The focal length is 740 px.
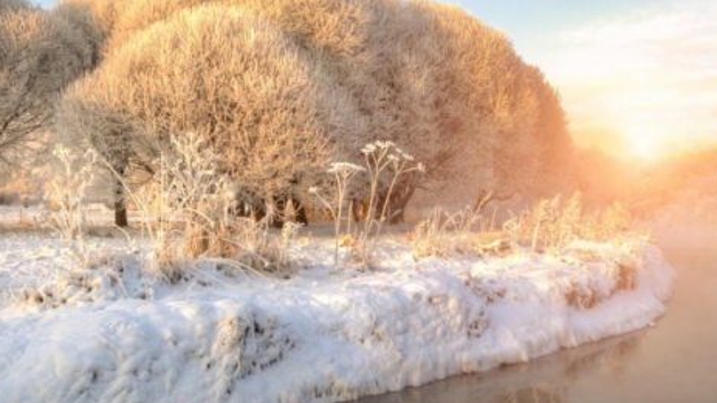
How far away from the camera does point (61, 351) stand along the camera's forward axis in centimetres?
809

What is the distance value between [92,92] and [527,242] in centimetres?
1174

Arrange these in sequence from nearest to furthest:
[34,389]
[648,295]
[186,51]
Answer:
1. [34,389]
2. [648,295]
3. [186,51]

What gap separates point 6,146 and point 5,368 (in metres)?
15.0

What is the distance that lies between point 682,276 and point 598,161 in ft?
94.8

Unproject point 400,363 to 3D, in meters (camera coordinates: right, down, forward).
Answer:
(0.61, 2.24, 10.15)

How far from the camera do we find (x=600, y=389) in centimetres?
957

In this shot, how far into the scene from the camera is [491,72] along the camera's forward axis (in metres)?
28.9

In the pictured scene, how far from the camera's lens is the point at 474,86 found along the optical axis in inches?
1118

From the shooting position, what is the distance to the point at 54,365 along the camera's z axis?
796 centimetres

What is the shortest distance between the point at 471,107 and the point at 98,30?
1304 cm

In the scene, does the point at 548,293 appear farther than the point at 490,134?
No

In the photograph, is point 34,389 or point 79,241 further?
point 79,241

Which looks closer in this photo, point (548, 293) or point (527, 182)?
point (548, 293)

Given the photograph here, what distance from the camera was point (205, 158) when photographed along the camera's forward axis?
39.9 ft

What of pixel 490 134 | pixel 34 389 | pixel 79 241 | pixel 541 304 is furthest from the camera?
pixel 490 134

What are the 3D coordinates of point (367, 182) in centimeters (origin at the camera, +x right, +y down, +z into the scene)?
(40, -61, 2430)

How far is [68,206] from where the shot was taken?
11.3 meters

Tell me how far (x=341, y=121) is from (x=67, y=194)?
1007 centimetres

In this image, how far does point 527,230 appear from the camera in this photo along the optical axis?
19138mm

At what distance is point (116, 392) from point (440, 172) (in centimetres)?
2017

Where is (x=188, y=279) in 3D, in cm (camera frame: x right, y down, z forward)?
(-235, 112, 1080)

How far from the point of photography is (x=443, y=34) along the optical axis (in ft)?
94.4
